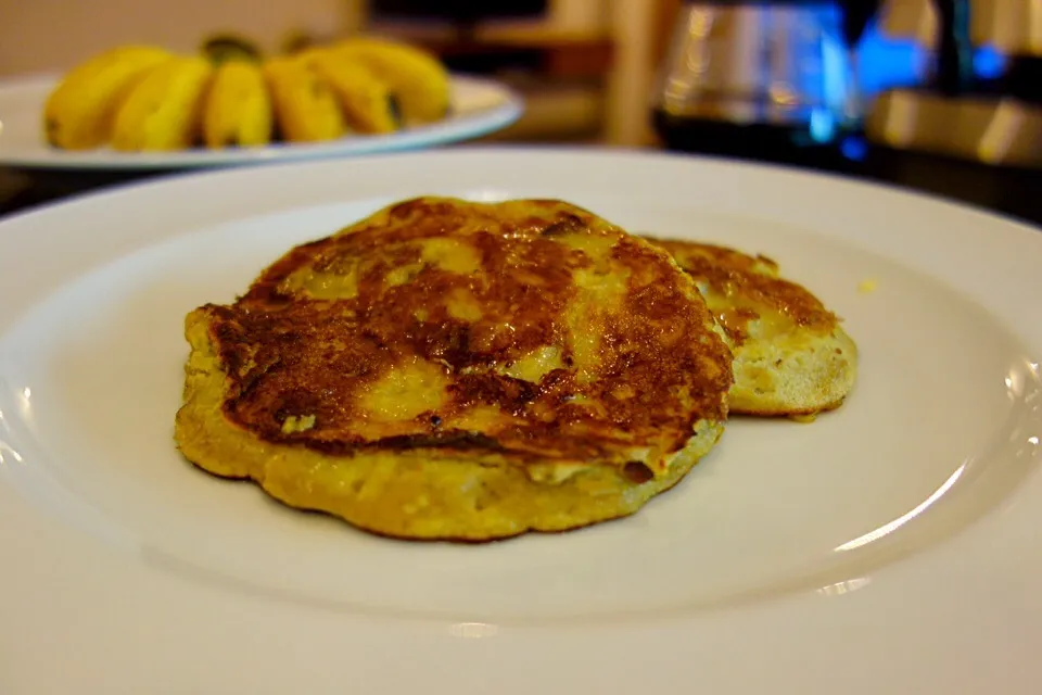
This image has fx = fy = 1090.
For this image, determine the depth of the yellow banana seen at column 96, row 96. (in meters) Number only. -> 0.434
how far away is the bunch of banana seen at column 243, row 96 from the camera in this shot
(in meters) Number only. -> 0.431
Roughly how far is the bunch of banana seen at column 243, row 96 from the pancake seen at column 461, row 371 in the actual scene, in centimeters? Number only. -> 25.5
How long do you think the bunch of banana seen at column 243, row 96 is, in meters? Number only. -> 0.166
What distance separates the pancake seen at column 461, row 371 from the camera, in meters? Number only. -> 0.219
